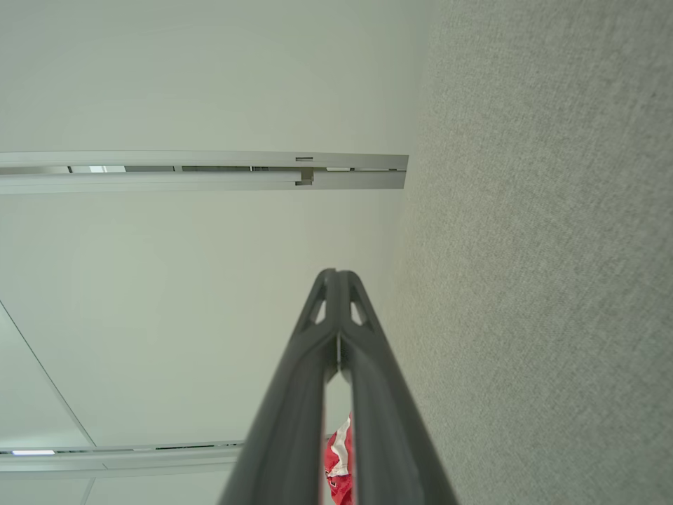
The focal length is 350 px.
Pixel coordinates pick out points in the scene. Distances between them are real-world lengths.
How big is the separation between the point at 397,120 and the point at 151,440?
46.60 inches

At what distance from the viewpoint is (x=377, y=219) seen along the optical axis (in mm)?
790

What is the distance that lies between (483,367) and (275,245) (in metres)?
0.611

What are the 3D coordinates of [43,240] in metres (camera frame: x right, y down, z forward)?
(-0.613, -0.026, 0.692)

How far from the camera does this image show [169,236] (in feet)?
2.398

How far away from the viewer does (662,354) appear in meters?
0.122

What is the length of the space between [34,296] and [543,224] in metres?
0.988

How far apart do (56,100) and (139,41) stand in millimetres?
194

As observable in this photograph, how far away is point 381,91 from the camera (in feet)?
2.133

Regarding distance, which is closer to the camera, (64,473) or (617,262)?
(617,262)

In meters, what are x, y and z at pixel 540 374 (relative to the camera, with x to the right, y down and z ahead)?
(0.106, 0.064, 0.182)

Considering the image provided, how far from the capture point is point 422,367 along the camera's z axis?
345 millimetres

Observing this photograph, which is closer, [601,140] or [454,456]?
[601,140]

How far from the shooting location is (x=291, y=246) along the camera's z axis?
2.612 feet

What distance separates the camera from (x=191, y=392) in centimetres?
98.5

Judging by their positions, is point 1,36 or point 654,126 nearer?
point 654,126

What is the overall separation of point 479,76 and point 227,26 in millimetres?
512

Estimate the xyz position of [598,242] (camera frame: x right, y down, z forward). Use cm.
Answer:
(11.0, -0.4, 14.6)

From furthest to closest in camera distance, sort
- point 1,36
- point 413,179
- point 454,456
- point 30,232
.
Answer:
point 30,232, point 1,36, point 413,179, point 454,456

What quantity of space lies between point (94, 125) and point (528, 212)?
73.9 cm

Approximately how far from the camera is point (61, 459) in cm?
102.6

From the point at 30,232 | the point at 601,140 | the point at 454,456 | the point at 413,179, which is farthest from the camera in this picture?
the point at 30,232

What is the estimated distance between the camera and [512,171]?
0.655ft
